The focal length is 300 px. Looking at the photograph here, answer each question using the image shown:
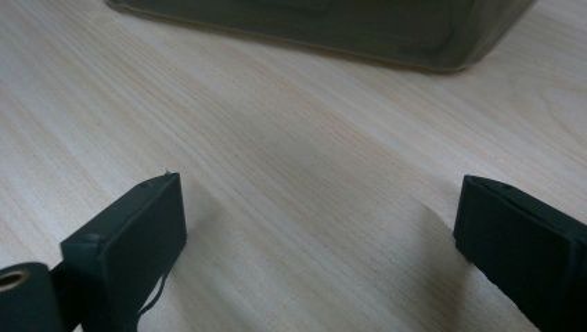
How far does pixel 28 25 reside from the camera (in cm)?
14.8

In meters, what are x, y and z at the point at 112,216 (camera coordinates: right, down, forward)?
(-0.037, 0.011, 0.062)

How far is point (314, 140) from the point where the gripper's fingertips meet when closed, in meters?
0.017

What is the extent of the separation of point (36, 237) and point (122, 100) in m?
0.059

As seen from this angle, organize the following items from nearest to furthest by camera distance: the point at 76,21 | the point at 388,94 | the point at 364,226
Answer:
the point at 364,226, the point at 388,94, the point at 76,21

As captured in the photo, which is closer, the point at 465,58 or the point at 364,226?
the point at 364,226

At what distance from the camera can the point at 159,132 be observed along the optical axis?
11.9 cm

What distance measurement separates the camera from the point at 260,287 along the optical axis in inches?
3.63

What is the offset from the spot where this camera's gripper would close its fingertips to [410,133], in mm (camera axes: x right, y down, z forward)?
(38, -19, 6)

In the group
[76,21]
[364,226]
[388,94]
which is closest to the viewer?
[364,226]

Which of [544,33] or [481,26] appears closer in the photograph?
[481,26]

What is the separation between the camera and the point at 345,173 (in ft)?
0.362

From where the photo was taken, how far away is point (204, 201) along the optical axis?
0.105 metres

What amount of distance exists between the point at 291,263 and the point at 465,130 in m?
0.086

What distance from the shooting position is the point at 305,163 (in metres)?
0.112

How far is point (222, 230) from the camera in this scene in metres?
0.100

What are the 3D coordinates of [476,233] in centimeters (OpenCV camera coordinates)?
(4.8, 1.8, 7.8)

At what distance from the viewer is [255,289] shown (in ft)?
0.301

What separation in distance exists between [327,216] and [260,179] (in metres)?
0.027

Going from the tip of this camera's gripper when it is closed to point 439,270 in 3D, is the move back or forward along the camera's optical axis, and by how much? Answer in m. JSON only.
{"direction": "back", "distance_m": 0.018}

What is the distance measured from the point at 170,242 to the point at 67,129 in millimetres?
80

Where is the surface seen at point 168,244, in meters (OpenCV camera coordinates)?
(-0.031, 0.020, 0.076)

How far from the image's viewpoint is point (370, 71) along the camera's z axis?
0.440ft

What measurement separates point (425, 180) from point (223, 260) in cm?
7.6

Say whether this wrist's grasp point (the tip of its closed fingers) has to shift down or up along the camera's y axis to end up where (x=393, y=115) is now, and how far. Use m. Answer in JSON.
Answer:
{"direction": "up", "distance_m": 0.027}
